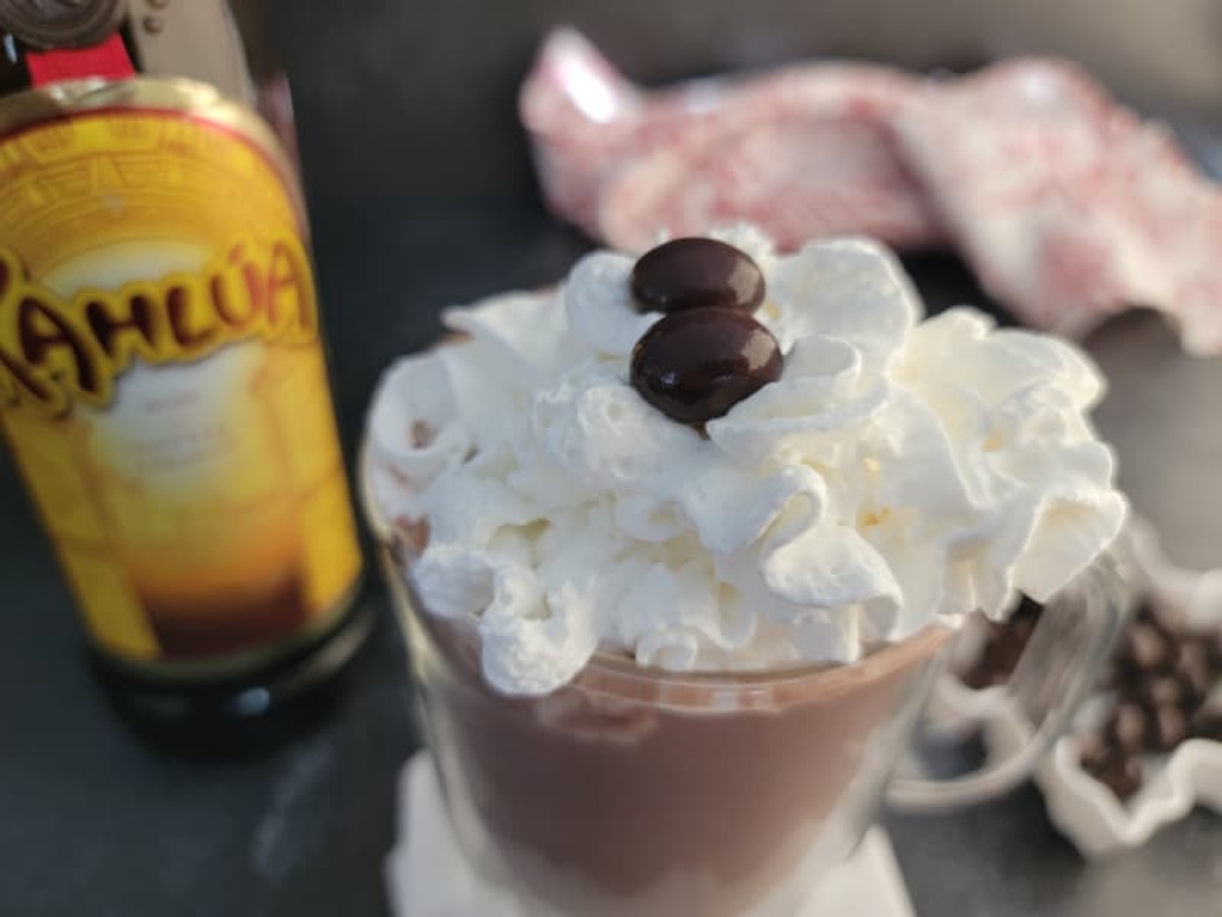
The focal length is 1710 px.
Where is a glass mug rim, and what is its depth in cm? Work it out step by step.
Location: (689, 682)
Edges: (400, 613), (946, 650)
Span in the image = sqrt((946 - 400)^2 + (650 - 613)^2) = 547 px
Real span: about 6.8 cm
Distance = focal length * real span / span in the image = 1710 * 6.8 / 547 = 21.3 cm
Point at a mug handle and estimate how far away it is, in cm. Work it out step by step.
Location: (1040, 686)
Edges: (946, 809), (1123, 580)
Span in the image = sqrt((1123 - 946)^2 + (809 - 580)^2) = 289 px
Real span: about 4.6 cm
Distance = focal length * real span / span in the image = 1710 * 4.6 / 289 = 27.2 cm
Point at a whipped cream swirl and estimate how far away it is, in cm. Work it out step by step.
Location: (753, 497)
Edges: (375, 491), (1108, 460)
Span in the image = sqrt((1108 - 375)^2 + (491 - 460)^2) = 734 px
Real span: about 9.2 cm
Distance = focal length * real span / span in the image = 1710 * 9.2 / 734 = 21.4 cm
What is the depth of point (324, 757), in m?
0.31
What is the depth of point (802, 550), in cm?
20.5
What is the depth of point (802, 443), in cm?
20.9
